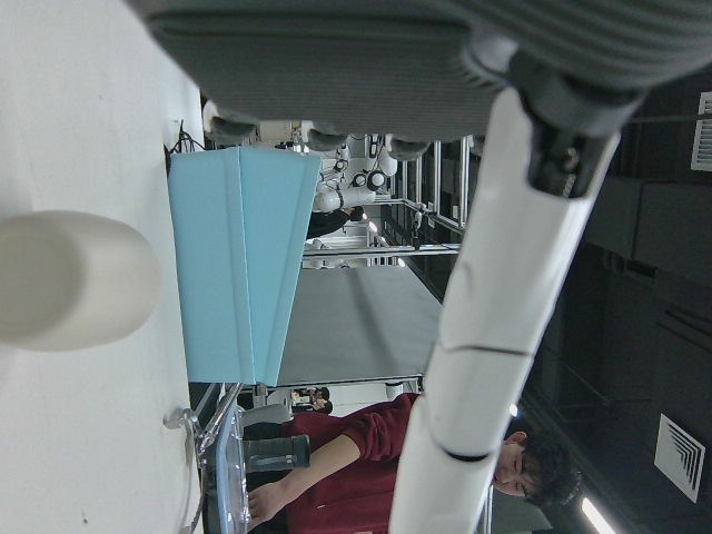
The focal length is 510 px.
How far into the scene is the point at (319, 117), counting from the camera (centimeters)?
Around 11.2cm.
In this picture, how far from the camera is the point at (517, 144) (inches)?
Roughly 4.9in.
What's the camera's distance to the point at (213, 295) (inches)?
26.2in or so.
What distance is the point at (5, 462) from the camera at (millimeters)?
Approximately 276mm.
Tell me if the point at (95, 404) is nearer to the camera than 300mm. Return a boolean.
false
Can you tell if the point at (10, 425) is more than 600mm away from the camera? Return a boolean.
false
